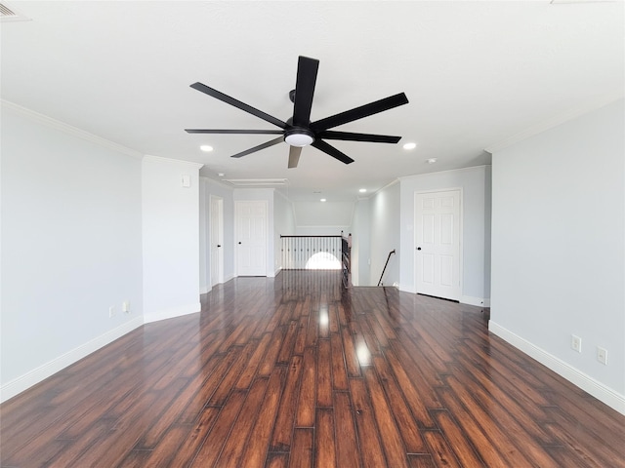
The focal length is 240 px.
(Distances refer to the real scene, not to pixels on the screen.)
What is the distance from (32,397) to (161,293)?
1.74 m

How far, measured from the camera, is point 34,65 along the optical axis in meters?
1.56

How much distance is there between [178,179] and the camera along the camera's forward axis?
3781 mm

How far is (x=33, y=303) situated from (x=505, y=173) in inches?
206

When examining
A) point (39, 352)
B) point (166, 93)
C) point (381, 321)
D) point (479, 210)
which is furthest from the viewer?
point (479, 210)

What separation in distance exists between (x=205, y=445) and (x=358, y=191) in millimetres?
6613

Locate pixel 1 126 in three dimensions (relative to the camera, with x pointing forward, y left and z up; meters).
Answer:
(2.00, 2.56, 0.89)

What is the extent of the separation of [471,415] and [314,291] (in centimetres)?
370

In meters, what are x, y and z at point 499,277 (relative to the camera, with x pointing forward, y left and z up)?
(3.19, -2.45, -0.57)

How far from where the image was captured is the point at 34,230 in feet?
7.28

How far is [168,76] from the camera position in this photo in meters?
1.68

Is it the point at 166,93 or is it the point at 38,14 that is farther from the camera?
the point at 166,93

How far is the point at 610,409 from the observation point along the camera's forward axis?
188 centimetres

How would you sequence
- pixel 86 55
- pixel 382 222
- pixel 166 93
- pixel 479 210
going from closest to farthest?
pixel 86 55 < pixel 166 93 < pixel 479 210 < pixel 382 222

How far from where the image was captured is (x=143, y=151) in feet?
11.0

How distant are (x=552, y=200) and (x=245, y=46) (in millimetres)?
3079

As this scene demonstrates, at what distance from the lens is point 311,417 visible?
1777mm

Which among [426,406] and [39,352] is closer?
[426,406]

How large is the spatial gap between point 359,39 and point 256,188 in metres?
5.54

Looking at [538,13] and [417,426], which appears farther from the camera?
[417,426]

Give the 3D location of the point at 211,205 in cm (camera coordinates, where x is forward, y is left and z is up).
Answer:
(564, 234, 67)

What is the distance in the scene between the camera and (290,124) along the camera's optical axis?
1725 millimetres

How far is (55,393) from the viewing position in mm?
2090
